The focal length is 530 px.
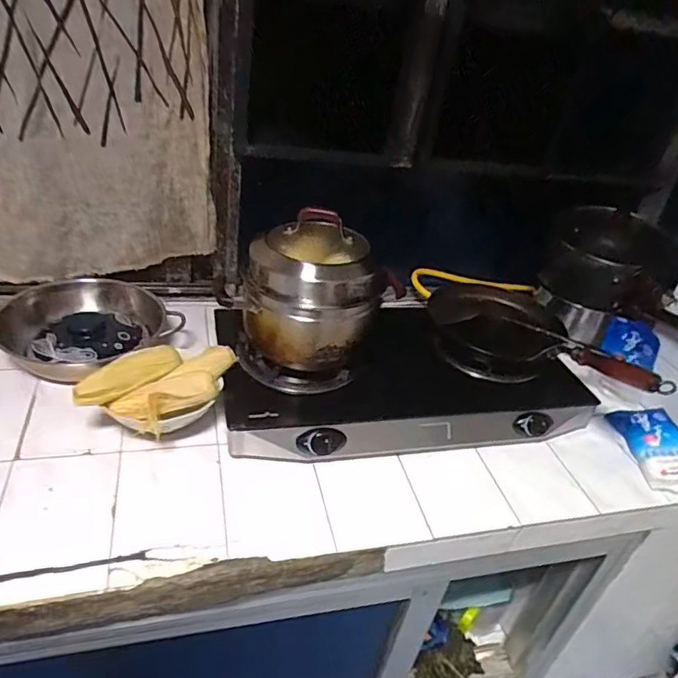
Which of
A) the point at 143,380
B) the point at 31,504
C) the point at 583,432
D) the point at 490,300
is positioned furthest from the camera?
the point at 490,300

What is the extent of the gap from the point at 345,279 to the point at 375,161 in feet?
1.56

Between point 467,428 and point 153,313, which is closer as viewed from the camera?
point 467,428

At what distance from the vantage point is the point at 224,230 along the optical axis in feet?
3.67

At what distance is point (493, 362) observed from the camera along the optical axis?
1006 mm

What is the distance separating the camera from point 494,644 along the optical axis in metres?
1.28

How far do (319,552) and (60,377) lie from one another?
0.54 metres

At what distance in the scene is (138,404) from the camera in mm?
815

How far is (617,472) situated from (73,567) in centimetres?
87.6

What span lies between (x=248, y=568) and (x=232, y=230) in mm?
677

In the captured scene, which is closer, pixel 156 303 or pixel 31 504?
pixel 31 504

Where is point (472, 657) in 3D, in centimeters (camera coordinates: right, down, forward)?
(31.4, 74.8, 124.8)

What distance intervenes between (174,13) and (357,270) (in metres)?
0.61

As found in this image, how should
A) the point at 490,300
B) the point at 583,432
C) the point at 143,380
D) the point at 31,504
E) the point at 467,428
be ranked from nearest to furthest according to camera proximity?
the point at 31,504
the point at 143,380
the point at 467,428
the point at 583,432
the point at 490,300

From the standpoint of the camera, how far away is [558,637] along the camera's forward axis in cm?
112.6

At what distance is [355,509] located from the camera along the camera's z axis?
0.81m

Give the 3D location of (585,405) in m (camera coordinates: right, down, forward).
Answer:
(0.455, 0.123, 0.980)

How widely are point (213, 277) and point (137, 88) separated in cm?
39.7

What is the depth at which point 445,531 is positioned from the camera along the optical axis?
798mm

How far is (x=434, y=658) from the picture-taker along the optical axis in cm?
117.7

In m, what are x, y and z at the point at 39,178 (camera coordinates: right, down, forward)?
(-0.570, -0.306, 1.013)

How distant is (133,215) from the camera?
3.543 ft
